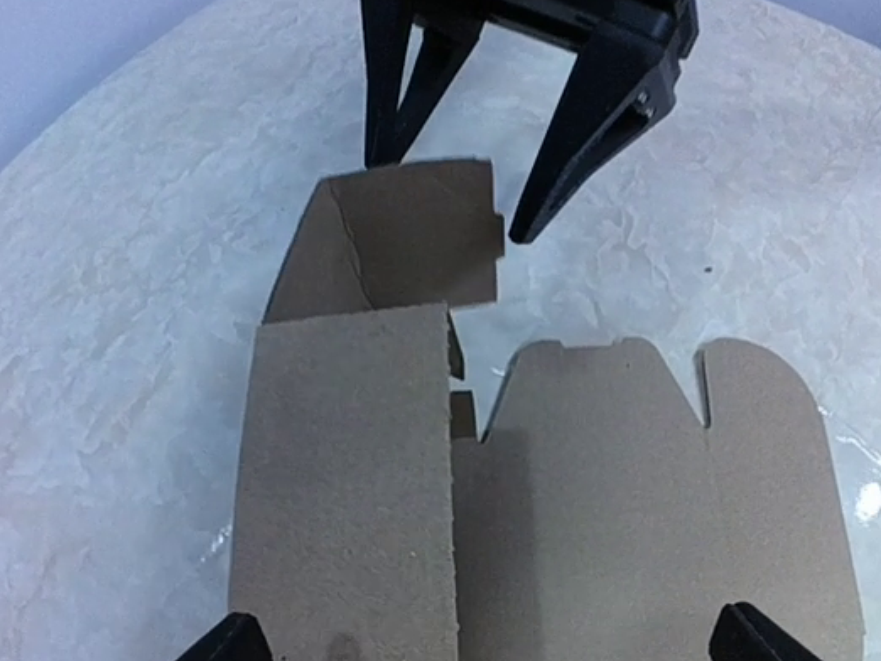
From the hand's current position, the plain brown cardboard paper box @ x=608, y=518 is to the right.
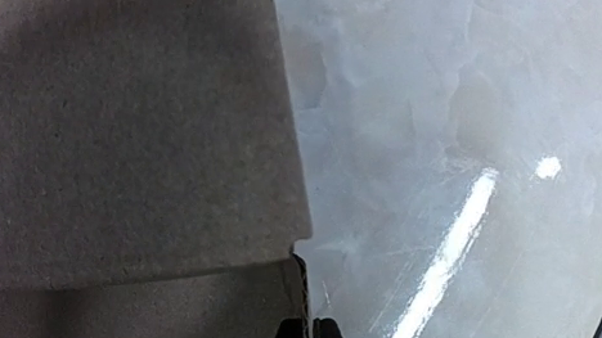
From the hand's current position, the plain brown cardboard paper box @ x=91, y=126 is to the left.
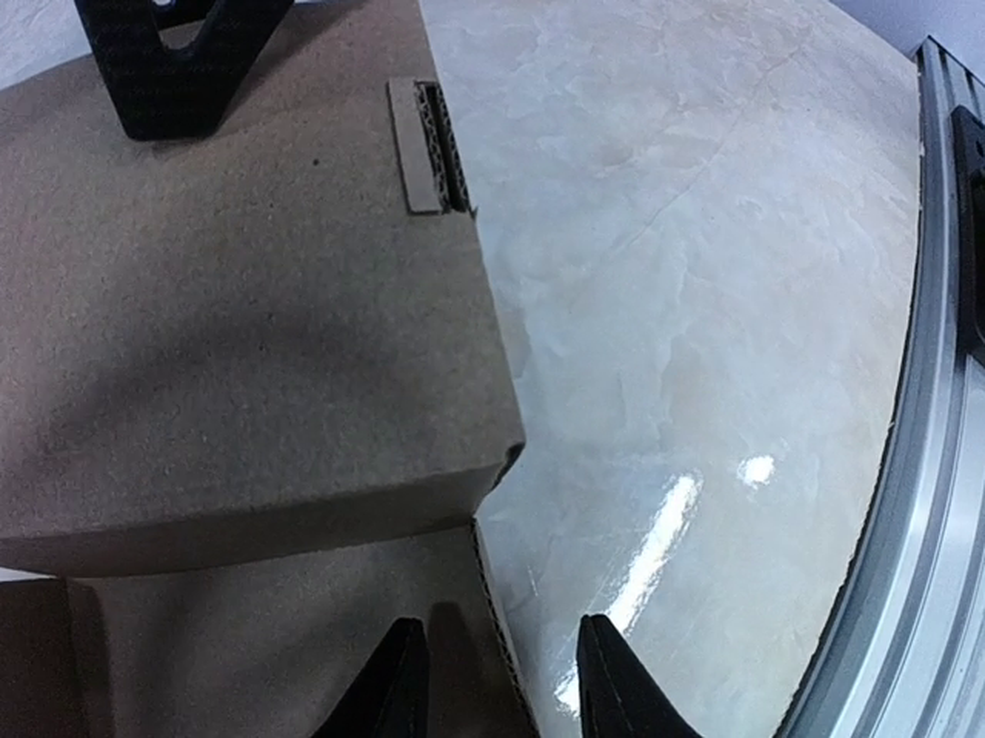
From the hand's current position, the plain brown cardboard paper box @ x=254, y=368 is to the left.
